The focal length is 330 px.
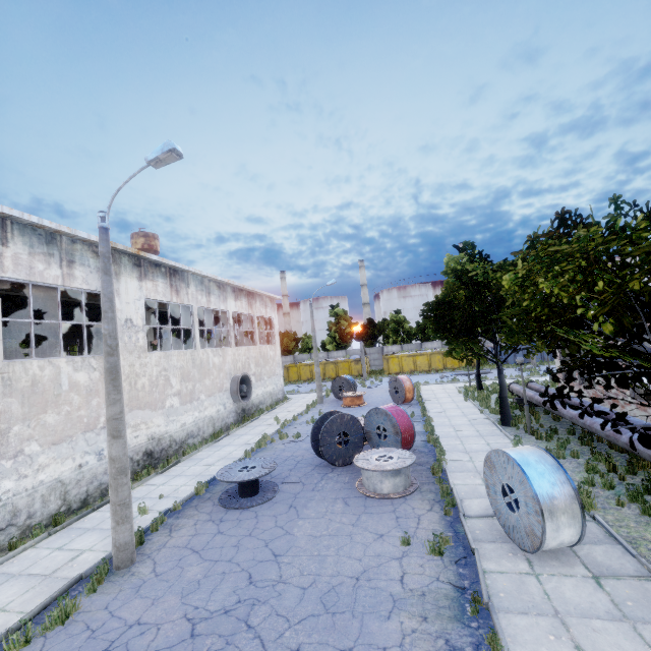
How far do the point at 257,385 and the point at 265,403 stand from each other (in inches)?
82.7

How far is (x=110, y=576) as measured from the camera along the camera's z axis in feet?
25.3

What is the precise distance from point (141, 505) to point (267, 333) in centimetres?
2128

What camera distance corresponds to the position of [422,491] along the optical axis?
1027 centimetres

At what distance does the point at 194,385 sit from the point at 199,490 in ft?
25.4

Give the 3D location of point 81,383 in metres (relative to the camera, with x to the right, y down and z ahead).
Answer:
(-9.03, 2.17, 12.06)

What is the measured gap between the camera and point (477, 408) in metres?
20.3

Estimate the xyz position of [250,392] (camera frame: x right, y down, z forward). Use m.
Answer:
(-5.44, 4.85, 23.67)

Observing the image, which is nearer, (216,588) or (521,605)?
(521,605)

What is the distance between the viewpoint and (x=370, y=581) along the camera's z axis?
6688mm

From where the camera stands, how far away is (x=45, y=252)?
11.3 metres

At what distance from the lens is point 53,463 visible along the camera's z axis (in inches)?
426

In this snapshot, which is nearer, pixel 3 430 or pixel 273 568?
pixel 273 568

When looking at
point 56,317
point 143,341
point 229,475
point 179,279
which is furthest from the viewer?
point 56,317

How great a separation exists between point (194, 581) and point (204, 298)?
15.8 m

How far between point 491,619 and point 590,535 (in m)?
3.72

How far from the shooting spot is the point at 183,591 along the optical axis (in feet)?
22.8

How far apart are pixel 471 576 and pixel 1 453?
12796 mm

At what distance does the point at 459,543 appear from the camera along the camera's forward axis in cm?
744

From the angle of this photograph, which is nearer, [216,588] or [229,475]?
[216,588]

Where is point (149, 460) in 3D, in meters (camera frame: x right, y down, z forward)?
(-7.97, 6.08, 14.70)

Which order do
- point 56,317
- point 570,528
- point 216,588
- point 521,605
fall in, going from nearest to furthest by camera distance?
point 521,605, point 570,528, point 216,588, point 56,317

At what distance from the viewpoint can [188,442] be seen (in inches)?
685
